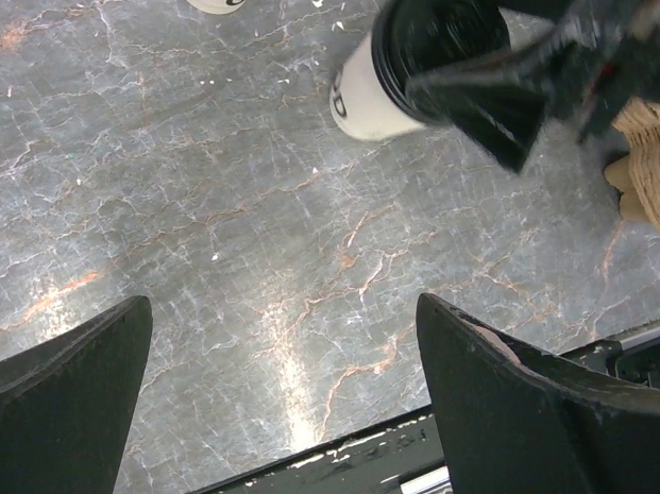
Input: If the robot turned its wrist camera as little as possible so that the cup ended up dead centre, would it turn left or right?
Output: right
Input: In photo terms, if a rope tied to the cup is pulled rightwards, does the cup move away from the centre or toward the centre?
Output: away from the centre
